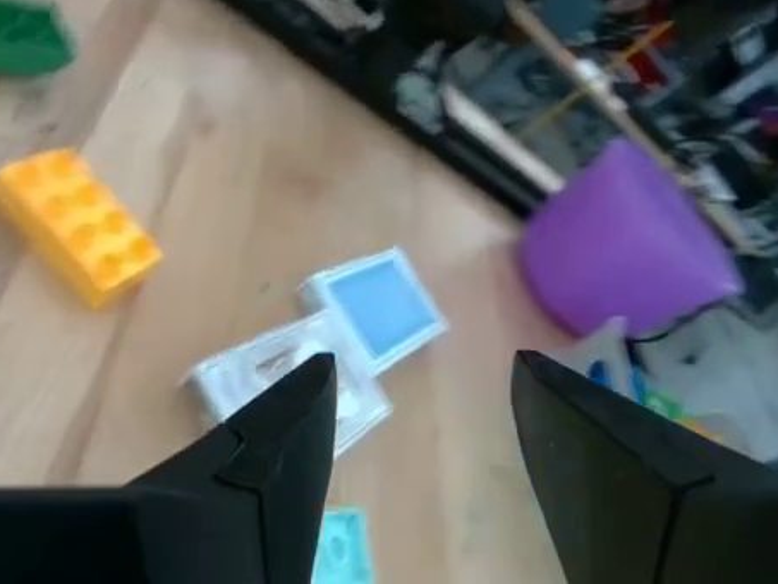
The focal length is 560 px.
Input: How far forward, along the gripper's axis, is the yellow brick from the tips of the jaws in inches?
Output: 4.7
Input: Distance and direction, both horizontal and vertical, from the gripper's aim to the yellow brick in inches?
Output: left: 5.3 and up: 0.2
